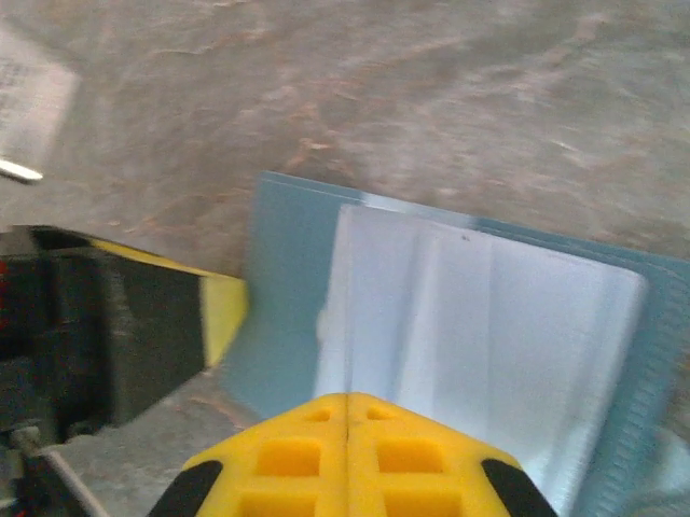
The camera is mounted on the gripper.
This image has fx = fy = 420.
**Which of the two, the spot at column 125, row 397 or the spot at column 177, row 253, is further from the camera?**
spot at column 177, row 253

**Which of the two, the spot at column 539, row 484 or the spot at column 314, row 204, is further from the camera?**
spot at column 314, row 204

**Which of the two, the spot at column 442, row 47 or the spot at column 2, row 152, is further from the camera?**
spot at column 442, row 47

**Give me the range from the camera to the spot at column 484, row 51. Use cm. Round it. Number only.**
13

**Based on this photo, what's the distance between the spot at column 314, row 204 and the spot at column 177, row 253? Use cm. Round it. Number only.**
10

